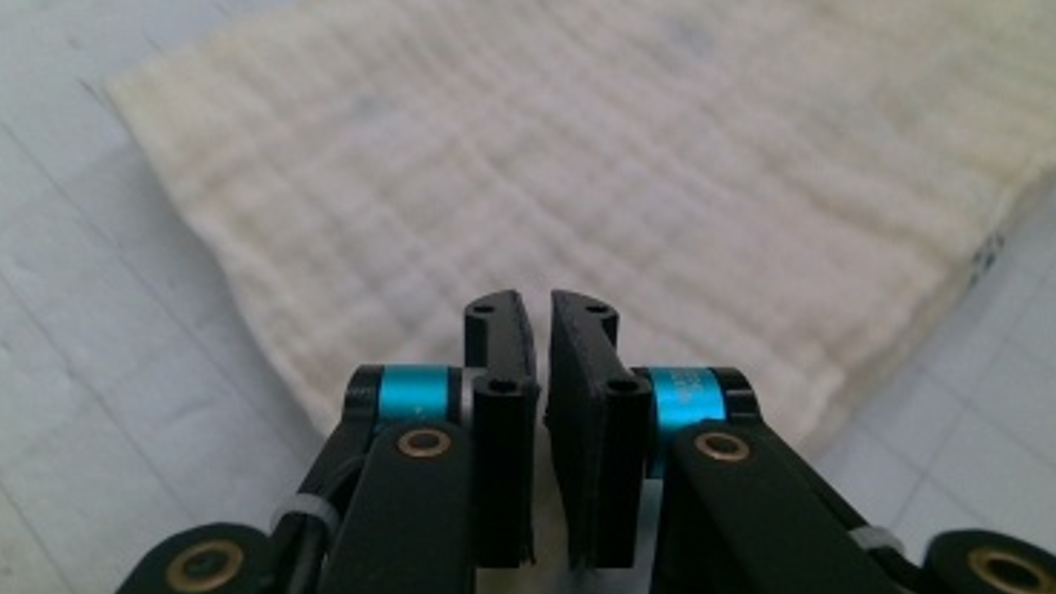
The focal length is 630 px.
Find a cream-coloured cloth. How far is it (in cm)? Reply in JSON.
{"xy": [730, 150], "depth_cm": 14.9}
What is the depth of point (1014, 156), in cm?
15.3
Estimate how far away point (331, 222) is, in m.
0.134
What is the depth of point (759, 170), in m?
0.147
